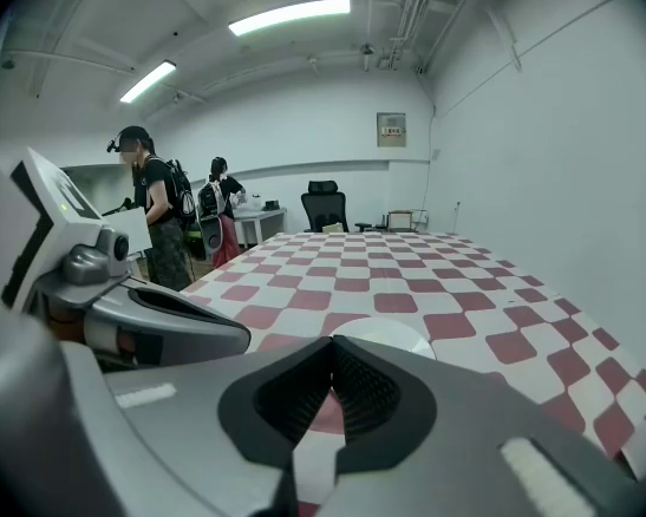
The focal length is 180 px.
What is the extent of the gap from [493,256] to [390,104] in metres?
2.816

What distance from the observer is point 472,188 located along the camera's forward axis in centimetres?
141.1

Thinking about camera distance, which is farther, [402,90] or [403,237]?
[402,90]

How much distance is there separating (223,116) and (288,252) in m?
3.515

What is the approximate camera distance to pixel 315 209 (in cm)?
188.0

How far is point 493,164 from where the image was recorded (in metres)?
1.059

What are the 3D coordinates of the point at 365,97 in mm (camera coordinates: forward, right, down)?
(2066, 607, -2429)

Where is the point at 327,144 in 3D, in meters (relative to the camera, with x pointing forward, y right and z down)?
(2.443, 0.055, -1.745)

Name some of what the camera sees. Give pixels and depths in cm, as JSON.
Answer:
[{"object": "plate", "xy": [384, 336], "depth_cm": 25.1}]

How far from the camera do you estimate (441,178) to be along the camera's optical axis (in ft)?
6.655

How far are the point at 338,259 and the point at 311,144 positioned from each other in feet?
8.556

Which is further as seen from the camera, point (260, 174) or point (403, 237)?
point (260, 174)

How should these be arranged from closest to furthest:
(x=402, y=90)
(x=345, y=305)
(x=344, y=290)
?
(x=345, y=305), (x=344, y=290), (x=402, y=90)

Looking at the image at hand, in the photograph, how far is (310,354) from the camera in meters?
0.090

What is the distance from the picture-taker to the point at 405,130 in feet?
7.045

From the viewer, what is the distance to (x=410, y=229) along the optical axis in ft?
7.915

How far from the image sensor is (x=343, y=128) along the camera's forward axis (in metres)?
2.309

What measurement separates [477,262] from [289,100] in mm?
3265
